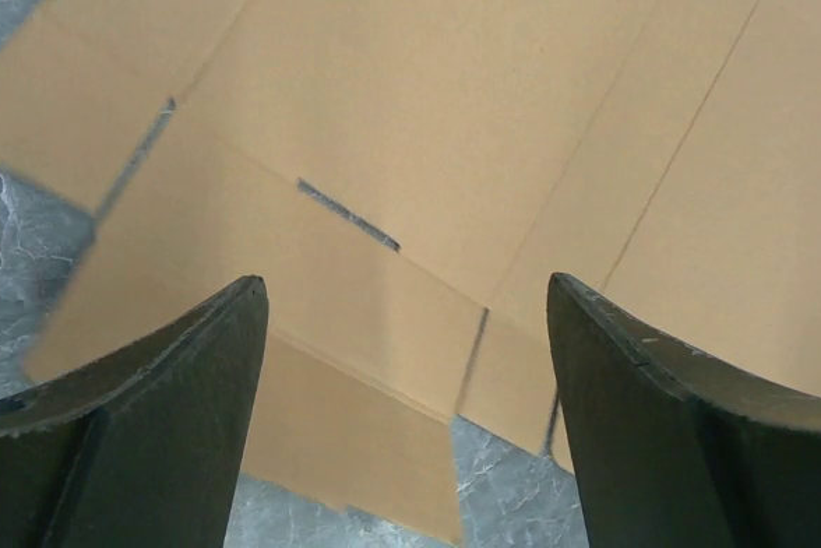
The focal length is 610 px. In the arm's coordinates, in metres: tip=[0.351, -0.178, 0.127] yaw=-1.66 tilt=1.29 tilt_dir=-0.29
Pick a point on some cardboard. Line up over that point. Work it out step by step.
Cardboard: pixel (496, 52)
Going straight down, the gripper lands at: (238, 343)
Gap right in the picture: about 0.108 m
Gap up in the picture: about 0.153 m
Picture right, in the arm's axes = (cos(yaw), sin(yaw)) = (cos(-1.66), sin(-1.66)) = (-0.089, -0.996)
Picture up, in the arm's axes = (-sin(yaw), cos(yaw)) = (0.996, -0.089)
Move = gap right * picture right + gap up * picture up = 0.108 * (-0.089, -0.996) + 0.153 * (0.996, -0.089) = (0.143, -0.121) m
Goal = tip + move = (0.351, -0.178) + (0.143, -0.121) = (0.494, -0.299) m
Length of the move = sqrt(0.143^2 + (-0.121)^2) = 0.187 m
Lined up before moving (within 0.02 m)? 0.187 >= 0.02, so no
